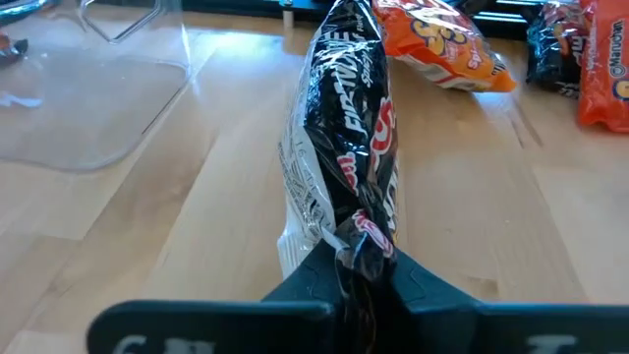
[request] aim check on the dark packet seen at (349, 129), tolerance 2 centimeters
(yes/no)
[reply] No
